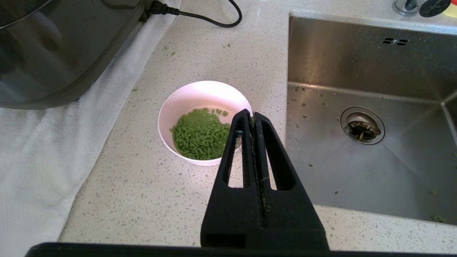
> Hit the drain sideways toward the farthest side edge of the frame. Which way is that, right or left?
left
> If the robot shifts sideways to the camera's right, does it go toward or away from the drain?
toward
